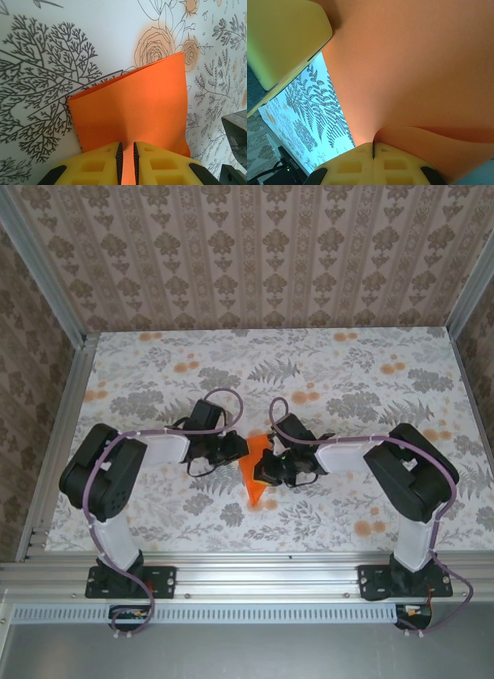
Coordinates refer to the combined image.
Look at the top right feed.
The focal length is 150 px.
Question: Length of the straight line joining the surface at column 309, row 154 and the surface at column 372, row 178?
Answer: 208 mm.

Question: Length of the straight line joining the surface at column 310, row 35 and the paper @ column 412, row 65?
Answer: 44 mm.

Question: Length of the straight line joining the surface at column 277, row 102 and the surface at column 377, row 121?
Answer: 226 mm.

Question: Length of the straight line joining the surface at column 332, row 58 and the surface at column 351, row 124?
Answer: 47 mm.

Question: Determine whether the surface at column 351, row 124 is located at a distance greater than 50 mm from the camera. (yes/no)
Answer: Yes.

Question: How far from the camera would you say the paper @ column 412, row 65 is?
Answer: 59 mm.

